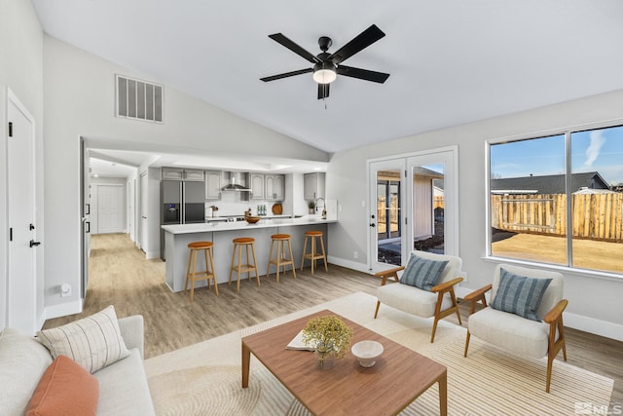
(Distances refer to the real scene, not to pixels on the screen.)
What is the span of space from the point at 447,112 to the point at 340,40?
70.3 inches

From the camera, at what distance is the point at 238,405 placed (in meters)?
1.94

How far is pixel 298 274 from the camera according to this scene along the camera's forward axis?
5359 millimetres

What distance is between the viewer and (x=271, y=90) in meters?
3.86

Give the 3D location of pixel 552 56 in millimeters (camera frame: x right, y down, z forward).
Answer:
(2085, -1314, 2488)

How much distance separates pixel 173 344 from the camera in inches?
109

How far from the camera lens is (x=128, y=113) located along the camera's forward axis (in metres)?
3.91

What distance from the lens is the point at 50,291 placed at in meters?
3.46

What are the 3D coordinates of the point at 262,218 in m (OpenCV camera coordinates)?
(-1.39, 0.30, 8.13)

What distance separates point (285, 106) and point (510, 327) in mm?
3704

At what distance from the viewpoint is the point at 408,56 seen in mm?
2789

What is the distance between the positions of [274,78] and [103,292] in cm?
405

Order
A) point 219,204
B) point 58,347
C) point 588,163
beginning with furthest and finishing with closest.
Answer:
point 219,204
point 588,163
point 58,347

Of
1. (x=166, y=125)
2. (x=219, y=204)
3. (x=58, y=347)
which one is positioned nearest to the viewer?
(x=58, y=347)

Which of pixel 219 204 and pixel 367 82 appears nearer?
pixel 367 82

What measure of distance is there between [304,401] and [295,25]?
2.90 metres

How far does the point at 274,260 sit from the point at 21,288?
11.1 ft

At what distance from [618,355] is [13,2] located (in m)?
5.81

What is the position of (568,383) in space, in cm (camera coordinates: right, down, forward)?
(191, 130, 214)

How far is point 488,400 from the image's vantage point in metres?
1.97

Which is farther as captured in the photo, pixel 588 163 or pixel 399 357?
pixel 588 163

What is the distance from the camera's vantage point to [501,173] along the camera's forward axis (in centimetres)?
366
